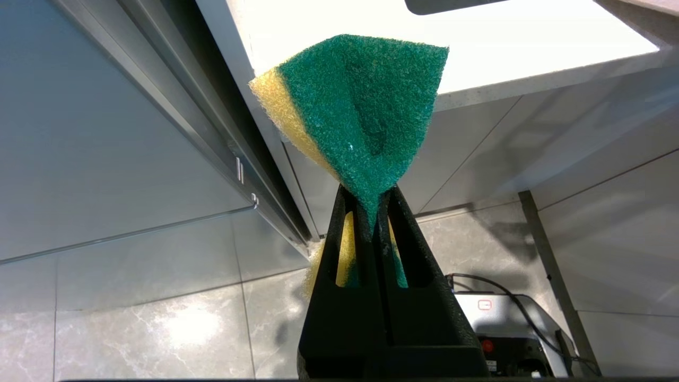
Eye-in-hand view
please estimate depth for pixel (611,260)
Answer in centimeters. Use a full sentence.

Pixel (611,260) is at a depth of 85.4 cm.

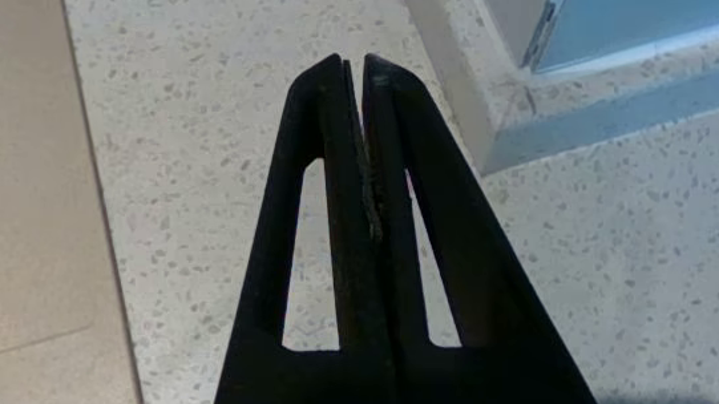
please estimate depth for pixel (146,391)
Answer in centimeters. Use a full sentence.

Pixel (146,391) is at a depth of 31.6 cm.

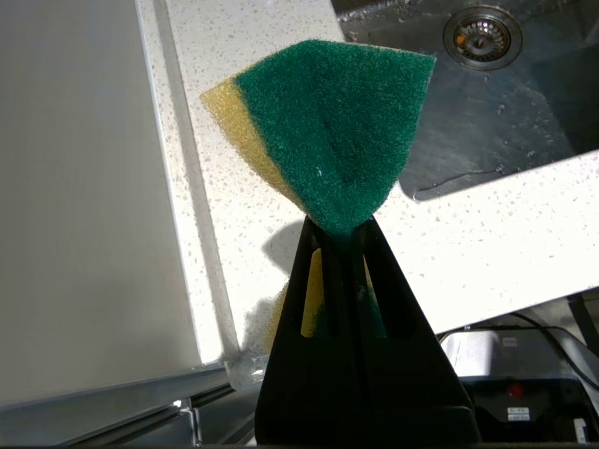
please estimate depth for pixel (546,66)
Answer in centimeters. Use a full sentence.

Pixel (546,66) is at a depth of 61.5 cm.

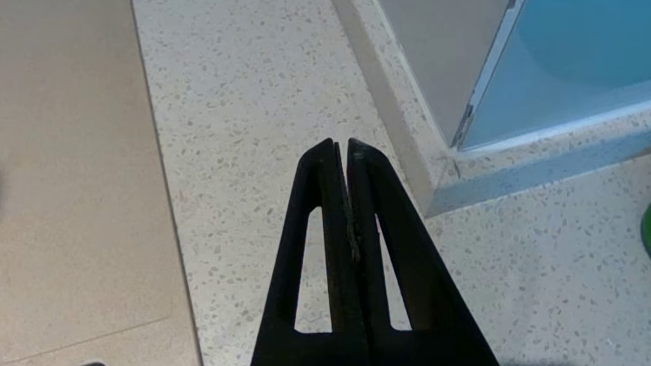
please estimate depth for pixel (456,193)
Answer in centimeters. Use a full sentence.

Pixel (456,193) is at a depth of 32.6 cm.

